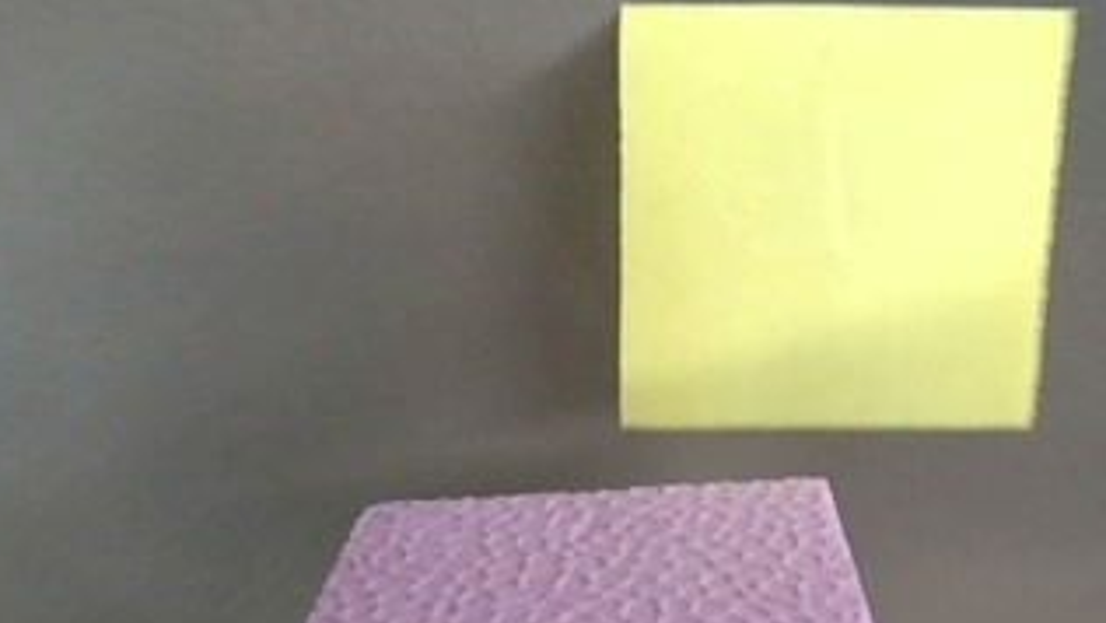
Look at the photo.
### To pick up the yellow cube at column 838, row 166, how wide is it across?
~0.059 metres

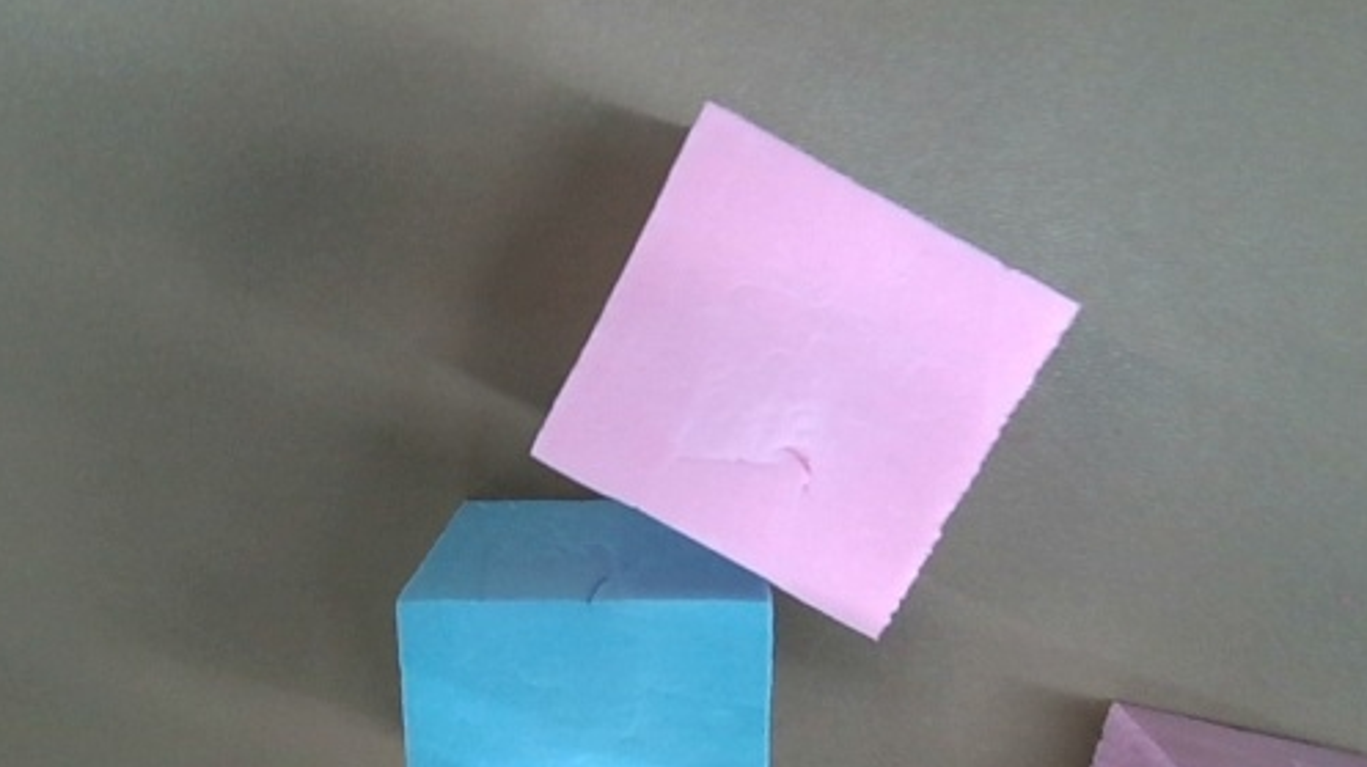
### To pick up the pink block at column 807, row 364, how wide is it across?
~0.061 metres

